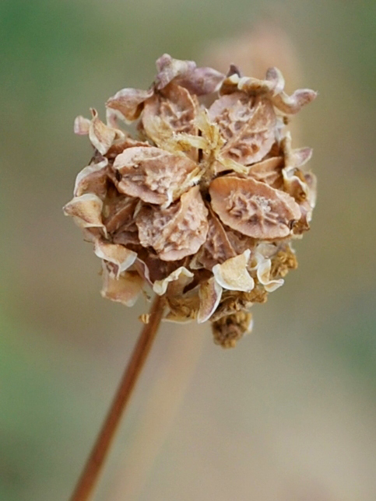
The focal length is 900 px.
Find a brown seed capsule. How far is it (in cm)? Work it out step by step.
Position in the image: (197, 192)
Endpoints: (185, 320), (204, 68)
Apparent size = sqrt((204 - 185)^2 + (320 - 68)^2) = 253 px
True size: about 1.1 cm
Depth = focal length * true size / apparent size = 900 * 1.1 / 253 = 3.9 cm
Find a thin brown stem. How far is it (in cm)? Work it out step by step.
Position in the image: (119, 404)
Endpoints: (79, 499), (161, 299)
Apparent size = sqrt((161 - 79)^2 + (499 - 299)^2) = 216 px
True size: about 1.0 cm
Depth = focal length * true size / apparent size = 900 * 1.0 / 216 = 4.2 cm
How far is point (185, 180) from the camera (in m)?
0.038
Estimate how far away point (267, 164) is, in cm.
4.0
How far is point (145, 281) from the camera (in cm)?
3.8
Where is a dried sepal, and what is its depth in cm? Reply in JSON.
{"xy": [269, 90], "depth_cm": 4.1}
